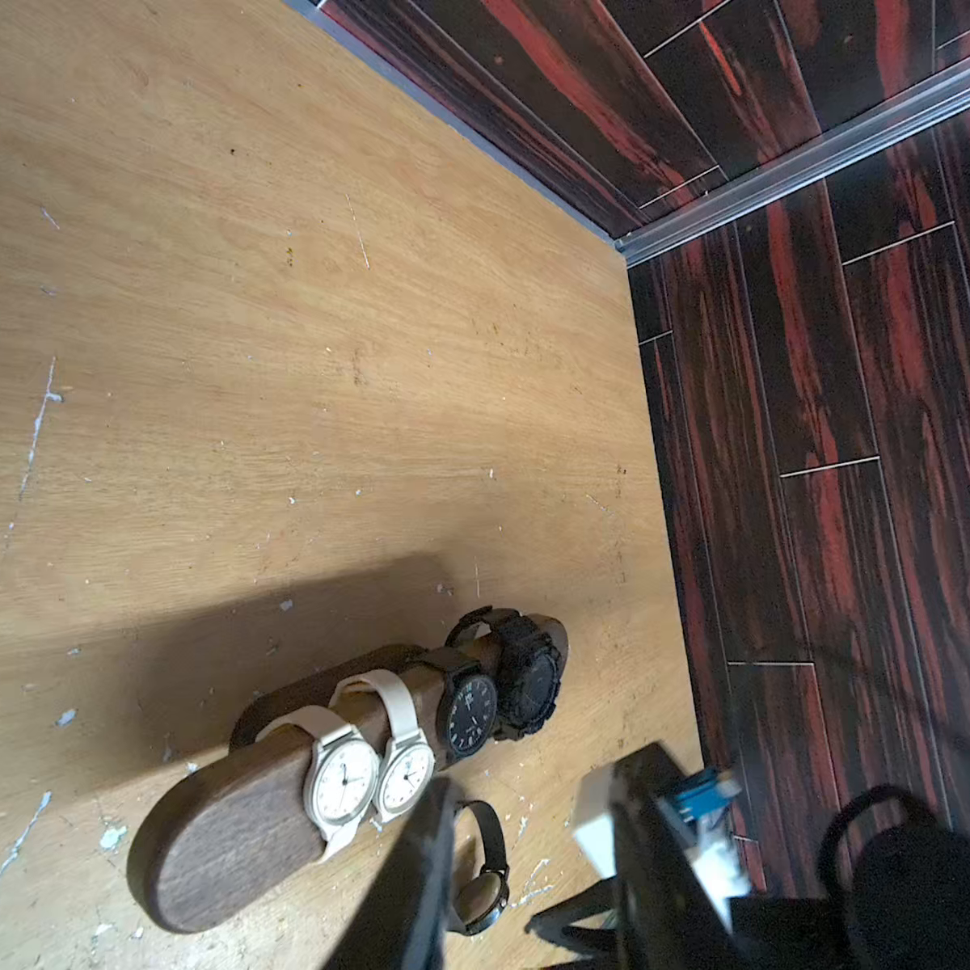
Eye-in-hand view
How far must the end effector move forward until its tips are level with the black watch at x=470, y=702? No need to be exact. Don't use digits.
Fifteen centimetres.
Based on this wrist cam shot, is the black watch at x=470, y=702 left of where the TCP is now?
Yes.
